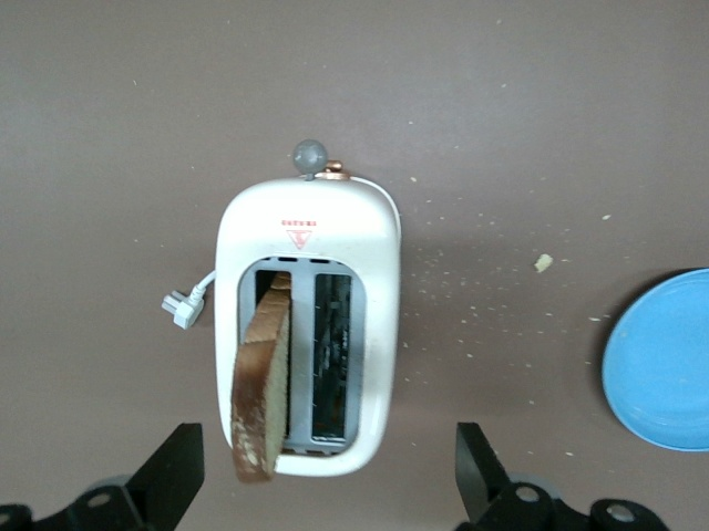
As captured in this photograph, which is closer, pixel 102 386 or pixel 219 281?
pixel 219 281

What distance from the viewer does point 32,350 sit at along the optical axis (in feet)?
1.62

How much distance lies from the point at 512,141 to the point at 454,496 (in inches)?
15.88

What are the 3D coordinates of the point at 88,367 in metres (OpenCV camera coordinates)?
(-0.314, 0.114, 0.495)

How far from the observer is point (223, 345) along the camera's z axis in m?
0.31

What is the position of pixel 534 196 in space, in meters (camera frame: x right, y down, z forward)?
(0.176, -0.074, 0.426)

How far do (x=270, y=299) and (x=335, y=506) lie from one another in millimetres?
348

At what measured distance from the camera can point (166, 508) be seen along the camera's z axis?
0.399 ft

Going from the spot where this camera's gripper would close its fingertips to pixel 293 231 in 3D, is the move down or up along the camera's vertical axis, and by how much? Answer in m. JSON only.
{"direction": "up", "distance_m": 0.087}

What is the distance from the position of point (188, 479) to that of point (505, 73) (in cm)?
41.6

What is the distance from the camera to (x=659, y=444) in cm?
44.6

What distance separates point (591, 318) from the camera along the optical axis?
1.468 ft

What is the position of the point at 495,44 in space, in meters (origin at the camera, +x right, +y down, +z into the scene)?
(0.129, -0.211, 0.399)

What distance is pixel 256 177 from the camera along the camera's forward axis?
1.436 feet

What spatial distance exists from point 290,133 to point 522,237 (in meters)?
0.26

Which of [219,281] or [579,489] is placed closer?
[219,281]

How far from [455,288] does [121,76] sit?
0.40 metres

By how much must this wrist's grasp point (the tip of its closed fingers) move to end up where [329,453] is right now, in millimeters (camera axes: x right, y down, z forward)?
(-11, 76, 158)

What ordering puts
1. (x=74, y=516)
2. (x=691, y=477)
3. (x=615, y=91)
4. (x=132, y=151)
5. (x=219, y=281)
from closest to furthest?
(x=74, y=516) → (x=219, y=281) → (x=615, y=91) → (x=132, y=151) → (x=691, y=477)

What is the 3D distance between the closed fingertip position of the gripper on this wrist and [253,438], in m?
0.09

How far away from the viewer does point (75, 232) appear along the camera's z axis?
18.19 inches

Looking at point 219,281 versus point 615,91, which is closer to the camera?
point 219,281

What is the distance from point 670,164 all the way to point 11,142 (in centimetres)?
66.6

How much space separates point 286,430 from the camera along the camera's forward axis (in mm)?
324

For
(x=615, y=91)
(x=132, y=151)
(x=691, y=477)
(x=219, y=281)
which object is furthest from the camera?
(x=691, y=477)

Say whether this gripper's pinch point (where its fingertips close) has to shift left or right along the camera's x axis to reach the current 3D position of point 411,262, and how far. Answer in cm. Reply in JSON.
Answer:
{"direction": "right", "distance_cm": 6.6}

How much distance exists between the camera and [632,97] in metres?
0.40
